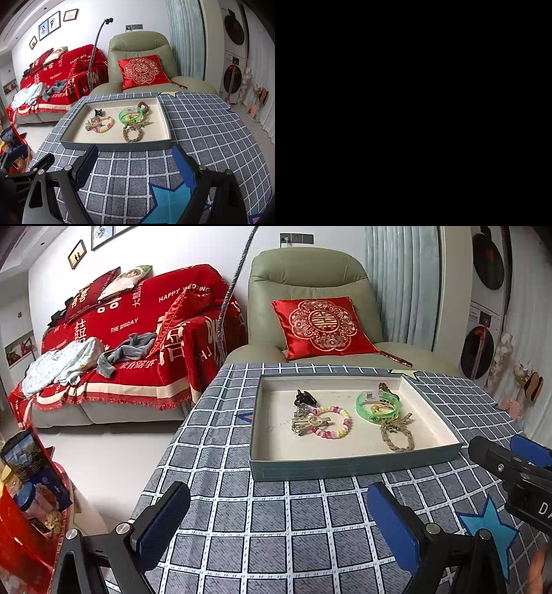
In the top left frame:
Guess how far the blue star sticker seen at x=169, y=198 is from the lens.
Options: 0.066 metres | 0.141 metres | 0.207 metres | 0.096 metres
0.141 metres

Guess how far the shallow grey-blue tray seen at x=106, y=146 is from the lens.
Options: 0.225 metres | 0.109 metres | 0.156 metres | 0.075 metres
0.225 metres

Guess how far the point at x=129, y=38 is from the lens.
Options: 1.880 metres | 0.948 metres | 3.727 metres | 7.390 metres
0.948 metres

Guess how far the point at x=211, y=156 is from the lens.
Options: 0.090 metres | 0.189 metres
0.189 metres

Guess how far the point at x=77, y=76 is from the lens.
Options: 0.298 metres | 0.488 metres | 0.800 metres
0.800 metres

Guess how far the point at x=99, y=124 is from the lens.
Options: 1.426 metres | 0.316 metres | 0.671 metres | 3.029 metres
0.316 metres

